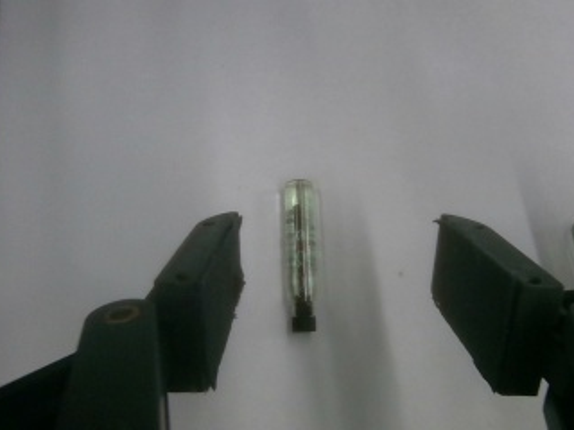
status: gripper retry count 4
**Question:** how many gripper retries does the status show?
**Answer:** 4 retries

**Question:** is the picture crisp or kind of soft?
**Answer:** kind of soft and grainy

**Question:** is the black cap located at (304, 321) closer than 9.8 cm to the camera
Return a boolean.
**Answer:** False

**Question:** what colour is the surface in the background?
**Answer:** pale grey or white

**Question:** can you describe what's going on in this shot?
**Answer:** a small, clear tube-like object with a dark end is on a plain pale surface. two dark gripper fingers are open on either side of it, coming in from the lower edges of the view.

